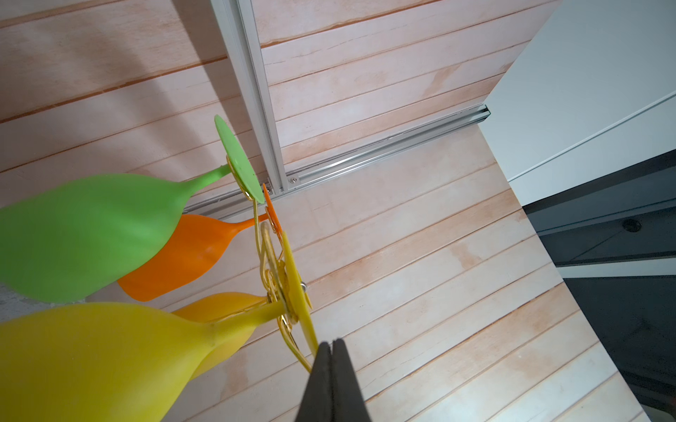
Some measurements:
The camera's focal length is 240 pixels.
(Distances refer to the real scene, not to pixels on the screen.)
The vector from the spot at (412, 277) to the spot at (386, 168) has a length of 25.4 cm.
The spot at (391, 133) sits 57.7 cm from the camera.
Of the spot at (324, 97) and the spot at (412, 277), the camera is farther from the spot at (412, 277).
